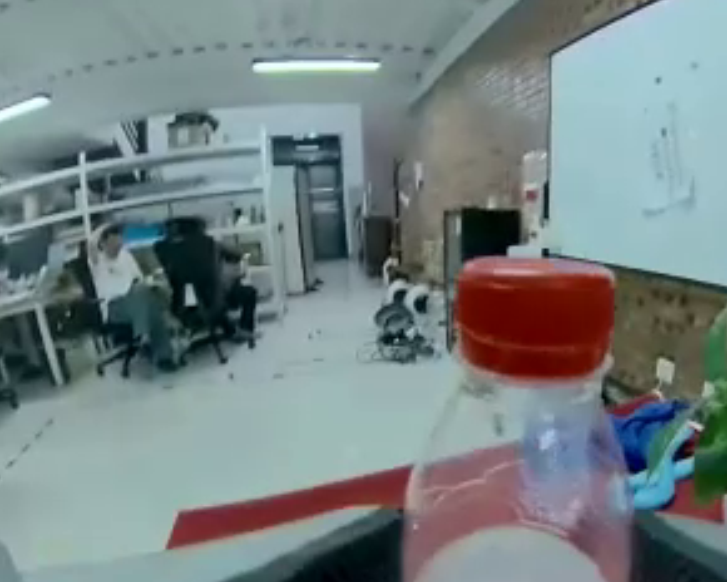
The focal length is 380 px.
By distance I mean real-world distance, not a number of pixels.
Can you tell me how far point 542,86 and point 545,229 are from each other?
1093 mm

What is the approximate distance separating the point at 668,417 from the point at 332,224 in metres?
5.929

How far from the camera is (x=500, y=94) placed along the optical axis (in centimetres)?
251.9

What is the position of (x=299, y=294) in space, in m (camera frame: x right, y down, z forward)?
(-0.923, 0.051, 5.775)

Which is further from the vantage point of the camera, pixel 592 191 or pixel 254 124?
pixel 254 124

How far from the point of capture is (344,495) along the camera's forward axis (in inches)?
14.00

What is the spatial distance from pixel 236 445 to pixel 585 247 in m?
1.997

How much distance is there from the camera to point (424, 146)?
4.472 meters

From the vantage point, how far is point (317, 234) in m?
6.118

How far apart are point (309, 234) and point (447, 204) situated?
109.47 inches

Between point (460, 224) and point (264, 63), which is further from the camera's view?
point (264, 63)

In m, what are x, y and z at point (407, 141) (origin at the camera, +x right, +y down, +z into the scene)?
(0.528, -2.107, 5.298)

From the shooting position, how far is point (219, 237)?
4490mm

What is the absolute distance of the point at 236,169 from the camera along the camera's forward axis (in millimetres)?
5462

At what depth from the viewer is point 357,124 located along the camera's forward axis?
5490mm

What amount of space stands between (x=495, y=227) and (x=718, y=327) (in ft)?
7.546

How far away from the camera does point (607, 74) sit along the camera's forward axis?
3.481 ft

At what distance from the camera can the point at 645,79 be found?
2.936 ft

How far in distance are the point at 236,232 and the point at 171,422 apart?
232.9 cm

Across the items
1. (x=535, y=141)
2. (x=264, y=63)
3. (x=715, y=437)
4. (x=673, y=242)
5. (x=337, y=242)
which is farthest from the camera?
(x=337, y=242)

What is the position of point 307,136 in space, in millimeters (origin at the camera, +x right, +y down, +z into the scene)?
(-886, -2197, 5617)

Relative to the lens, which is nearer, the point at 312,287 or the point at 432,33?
the point at 432,33

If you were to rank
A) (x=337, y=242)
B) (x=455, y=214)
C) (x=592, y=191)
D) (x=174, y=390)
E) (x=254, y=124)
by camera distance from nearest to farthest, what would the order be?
1. (x=592, y=191)
2. (x=455, y=214)
3. (x=174, y=390)
4. (x=254, y=124)
5. (x=337, y=242)
